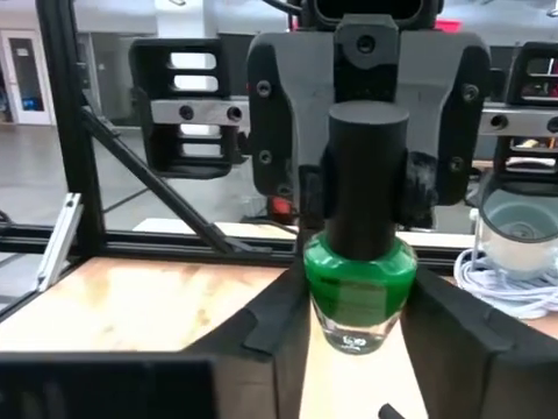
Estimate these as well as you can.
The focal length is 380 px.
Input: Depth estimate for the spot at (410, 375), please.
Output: It's about 0.370m away.
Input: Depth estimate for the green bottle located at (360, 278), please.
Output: It's about 0.083m away.
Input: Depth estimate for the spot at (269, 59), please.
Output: It's about 0.130m away.
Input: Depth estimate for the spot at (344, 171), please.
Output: It's about 0.077m away.
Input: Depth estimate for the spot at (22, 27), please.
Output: It's about 4.967m away.
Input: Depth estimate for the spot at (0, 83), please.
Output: It's about 5.082m away.
